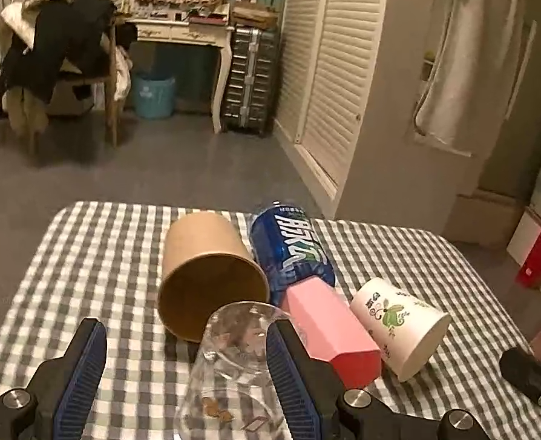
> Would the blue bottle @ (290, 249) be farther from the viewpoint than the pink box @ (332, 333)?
yes
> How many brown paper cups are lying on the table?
One cup
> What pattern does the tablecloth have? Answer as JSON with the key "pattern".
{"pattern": "checkered"}
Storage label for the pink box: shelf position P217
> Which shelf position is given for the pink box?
The pink box should go to shelf position P217.
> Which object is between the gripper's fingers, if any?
A clear plastic cup
